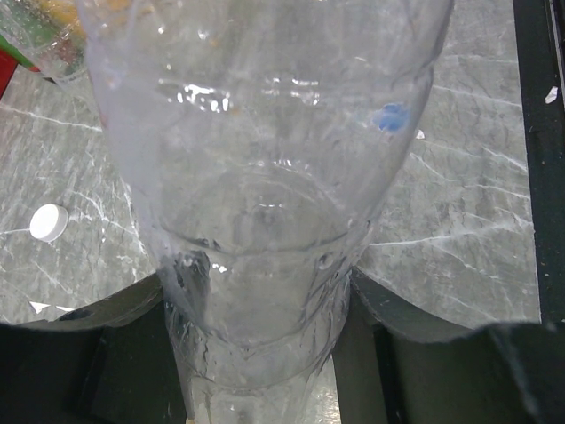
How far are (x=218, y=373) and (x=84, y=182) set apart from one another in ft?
1.14

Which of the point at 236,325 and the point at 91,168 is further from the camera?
the point at 91,168

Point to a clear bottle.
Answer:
(266, 177)

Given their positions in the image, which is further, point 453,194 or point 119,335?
point 453,194

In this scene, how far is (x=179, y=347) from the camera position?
0.10 m

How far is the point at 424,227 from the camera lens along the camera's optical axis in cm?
24.9

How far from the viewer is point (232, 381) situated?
10.6 centimetres

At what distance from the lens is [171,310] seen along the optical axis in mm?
104

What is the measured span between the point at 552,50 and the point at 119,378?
1.162 ft

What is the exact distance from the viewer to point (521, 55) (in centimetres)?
27.6

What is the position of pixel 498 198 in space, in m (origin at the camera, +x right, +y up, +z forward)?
(0.150, 0.009, 0.240)

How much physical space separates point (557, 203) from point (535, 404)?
0.26m

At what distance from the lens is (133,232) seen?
332 millimetres

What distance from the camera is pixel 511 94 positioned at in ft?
0.86

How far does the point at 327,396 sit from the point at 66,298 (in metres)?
0.26

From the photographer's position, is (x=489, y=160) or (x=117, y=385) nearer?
(x=117, y=385)

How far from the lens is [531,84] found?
26.5 cm

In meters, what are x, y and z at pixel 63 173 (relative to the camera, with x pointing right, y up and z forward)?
(-0.253, 0.044, 0.398)
